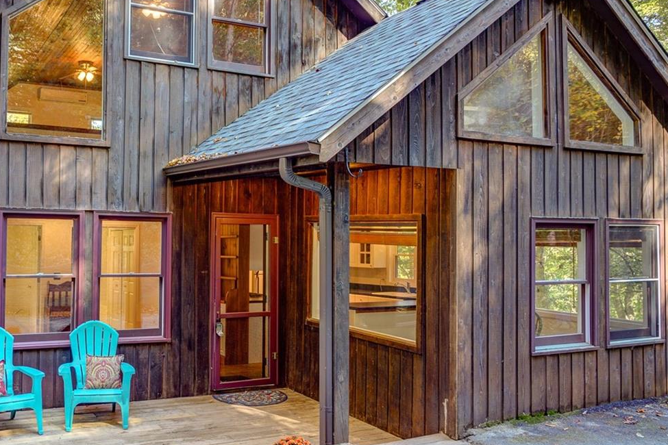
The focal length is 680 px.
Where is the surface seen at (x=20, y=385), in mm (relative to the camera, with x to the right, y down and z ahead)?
(-3194, 1665, 6533)

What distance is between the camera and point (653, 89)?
26.3 ft

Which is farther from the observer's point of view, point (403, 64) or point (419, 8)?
point (419, 8)

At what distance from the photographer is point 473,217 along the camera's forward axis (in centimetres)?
647

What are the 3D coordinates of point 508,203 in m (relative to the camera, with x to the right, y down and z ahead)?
(1.58, -0.18, 6.79)

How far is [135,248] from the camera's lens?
7.33 metres

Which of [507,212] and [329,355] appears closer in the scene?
[329,355]

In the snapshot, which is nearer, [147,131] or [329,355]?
[329,355]

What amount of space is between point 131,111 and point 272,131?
194 cm

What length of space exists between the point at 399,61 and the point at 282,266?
3284 millimetres

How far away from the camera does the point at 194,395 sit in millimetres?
7672

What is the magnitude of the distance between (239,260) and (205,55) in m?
2.49

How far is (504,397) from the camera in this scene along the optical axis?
6.64 meters

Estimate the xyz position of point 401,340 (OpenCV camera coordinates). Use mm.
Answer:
(610, 1149, 6862)

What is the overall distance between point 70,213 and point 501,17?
4.67 meters

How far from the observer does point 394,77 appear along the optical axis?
560cm

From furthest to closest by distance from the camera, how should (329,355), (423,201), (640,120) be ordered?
1. (640,120)
2. (423,201)
3. (329,355)

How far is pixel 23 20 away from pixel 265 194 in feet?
11.3

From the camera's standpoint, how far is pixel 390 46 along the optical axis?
23.5ft

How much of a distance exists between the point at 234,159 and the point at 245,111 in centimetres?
221

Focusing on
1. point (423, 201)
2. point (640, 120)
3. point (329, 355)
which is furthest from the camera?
point (640, 120)

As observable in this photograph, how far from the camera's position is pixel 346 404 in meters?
5.59

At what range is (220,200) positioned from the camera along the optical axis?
794 cm
